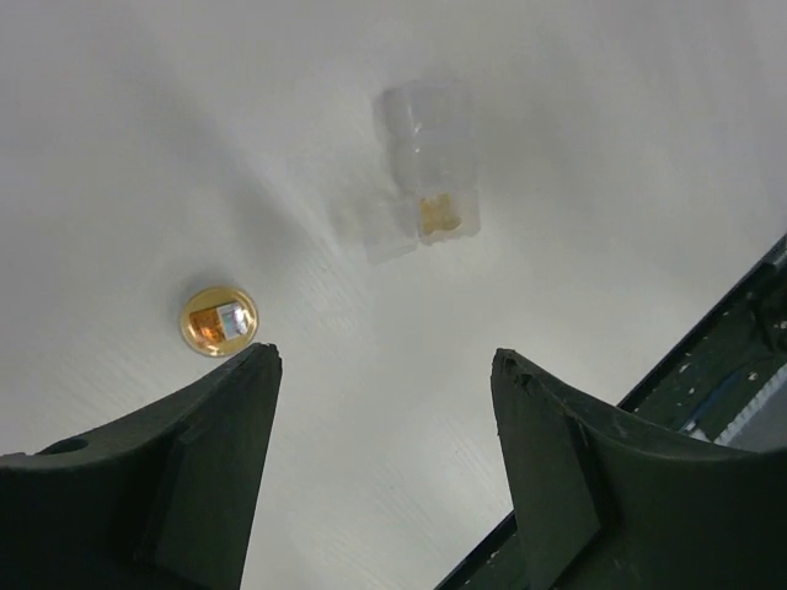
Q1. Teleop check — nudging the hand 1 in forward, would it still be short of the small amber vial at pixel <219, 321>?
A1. yes

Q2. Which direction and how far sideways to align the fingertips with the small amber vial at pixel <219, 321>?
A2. 3.3 in left

